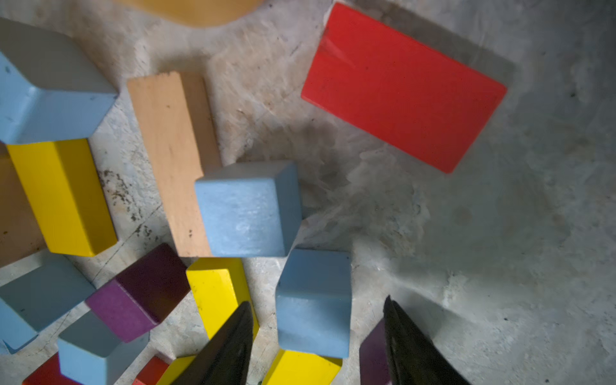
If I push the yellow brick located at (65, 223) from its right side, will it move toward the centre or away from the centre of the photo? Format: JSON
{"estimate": "away from the centre"}
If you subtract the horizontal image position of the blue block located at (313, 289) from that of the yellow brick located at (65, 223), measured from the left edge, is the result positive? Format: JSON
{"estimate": "no"}
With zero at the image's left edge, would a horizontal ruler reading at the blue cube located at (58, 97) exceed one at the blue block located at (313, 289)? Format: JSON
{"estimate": "no"}
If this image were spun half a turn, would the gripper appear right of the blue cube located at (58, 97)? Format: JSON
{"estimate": "no"}
